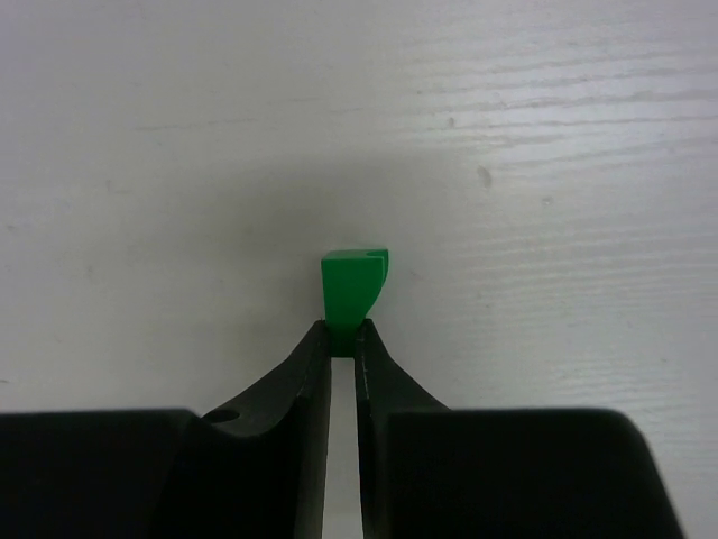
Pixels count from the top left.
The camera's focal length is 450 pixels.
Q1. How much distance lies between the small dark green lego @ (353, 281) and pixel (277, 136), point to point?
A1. around 5.5 cm

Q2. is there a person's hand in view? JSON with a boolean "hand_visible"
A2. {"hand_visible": false}

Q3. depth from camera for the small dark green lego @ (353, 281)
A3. around 13.1 cm

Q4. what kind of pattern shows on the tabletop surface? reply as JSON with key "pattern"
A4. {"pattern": "wood grain"}

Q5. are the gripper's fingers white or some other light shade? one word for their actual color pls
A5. Black

